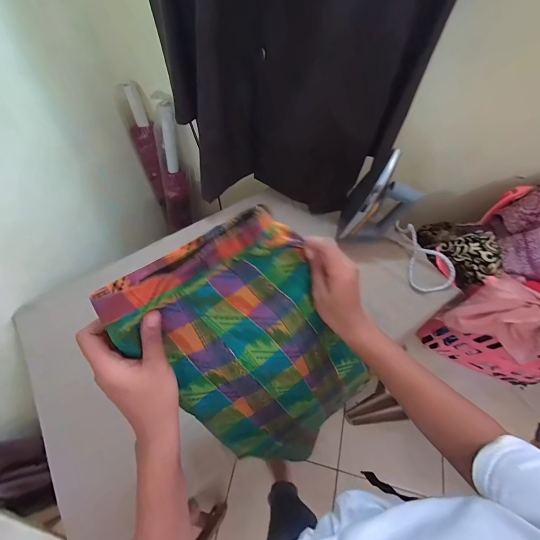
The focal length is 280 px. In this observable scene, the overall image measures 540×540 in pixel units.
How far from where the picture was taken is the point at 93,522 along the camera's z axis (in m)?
0.47

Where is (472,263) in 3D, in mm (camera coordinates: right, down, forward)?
(414, -13, 579)

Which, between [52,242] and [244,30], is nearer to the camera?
[244,30]

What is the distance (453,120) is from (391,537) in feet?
2.79

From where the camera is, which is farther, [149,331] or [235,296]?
[235,296]

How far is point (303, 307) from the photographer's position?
348 mm

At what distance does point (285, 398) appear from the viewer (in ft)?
1.30

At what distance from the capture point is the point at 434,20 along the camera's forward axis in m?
0.38

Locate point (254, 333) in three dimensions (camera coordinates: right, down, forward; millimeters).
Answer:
(-18, 73, 326)

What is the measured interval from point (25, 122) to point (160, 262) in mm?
489

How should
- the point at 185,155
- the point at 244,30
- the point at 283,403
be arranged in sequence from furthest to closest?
the point at 185,155 → the point at 244,30 → the point at 283,403

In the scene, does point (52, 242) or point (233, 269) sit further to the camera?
point (52, 242)

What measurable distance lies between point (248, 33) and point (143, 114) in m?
0.43

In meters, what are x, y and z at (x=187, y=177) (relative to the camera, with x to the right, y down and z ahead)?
(-0.258, -0.288, 0.884)

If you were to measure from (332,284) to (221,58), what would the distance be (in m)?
0.42

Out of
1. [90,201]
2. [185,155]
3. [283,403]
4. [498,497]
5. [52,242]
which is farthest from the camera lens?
[185,155]

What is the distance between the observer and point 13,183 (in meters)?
0.54

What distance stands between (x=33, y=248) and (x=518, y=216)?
1055 millimetres

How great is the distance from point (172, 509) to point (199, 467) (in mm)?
1007

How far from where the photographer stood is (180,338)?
0.967 feet

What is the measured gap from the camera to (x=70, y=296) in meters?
0.67

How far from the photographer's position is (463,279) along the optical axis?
0.64 meters

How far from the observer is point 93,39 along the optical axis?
654mm
